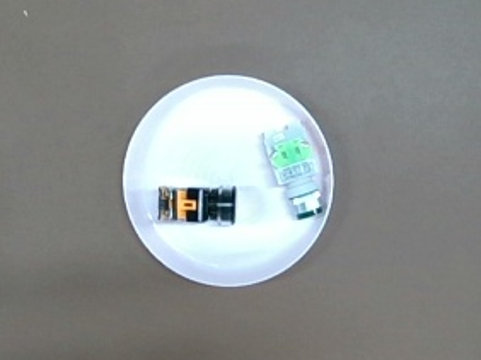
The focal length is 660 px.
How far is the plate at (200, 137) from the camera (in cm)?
58.1
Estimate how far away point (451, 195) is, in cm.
58.7
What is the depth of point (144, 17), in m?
0.58
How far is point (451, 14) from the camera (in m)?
0.57
